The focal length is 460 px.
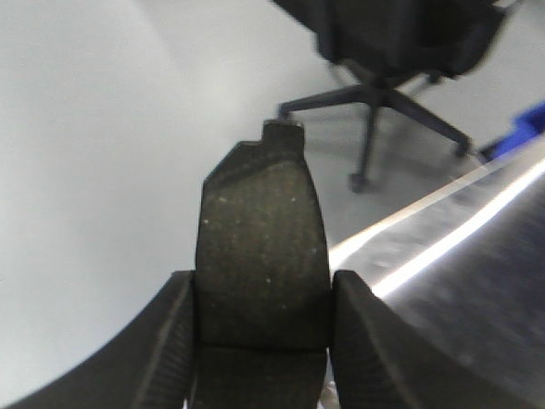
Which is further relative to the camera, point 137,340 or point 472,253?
point 472,253

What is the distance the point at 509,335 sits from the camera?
413 mm

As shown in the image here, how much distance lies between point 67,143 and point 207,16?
30.81 inches

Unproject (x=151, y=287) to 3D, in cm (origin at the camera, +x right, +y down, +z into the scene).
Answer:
(-31.9, 21.8, 121.7)

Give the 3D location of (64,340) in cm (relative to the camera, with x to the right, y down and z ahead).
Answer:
(-51.5, 33.7, 114.7)

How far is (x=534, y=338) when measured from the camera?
41.2 centimetres

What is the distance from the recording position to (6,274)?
1233 mm

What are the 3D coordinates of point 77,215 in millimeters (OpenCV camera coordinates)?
(-566, 32, 1331)

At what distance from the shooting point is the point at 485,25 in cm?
105.2

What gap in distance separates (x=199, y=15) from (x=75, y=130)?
2.356ft

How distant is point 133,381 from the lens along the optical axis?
0.073 metres

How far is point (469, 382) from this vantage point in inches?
2.89

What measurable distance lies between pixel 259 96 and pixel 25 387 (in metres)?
1.092

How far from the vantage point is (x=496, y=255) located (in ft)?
1.484

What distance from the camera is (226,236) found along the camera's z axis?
0.376ft

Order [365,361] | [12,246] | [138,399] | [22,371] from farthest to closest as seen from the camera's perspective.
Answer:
[12,246]
[22,371]
[365,361]
[138,399]

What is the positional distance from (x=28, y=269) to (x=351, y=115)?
3.702 ft

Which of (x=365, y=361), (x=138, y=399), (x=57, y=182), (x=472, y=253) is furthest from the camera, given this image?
(x=57, y=182)

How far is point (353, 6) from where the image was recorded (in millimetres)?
1091

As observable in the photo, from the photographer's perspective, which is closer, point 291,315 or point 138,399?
point 138,399

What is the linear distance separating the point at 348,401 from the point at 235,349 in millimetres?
30

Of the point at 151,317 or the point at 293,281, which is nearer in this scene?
the point at 151,317

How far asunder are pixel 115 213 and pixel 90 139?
0.313 metres
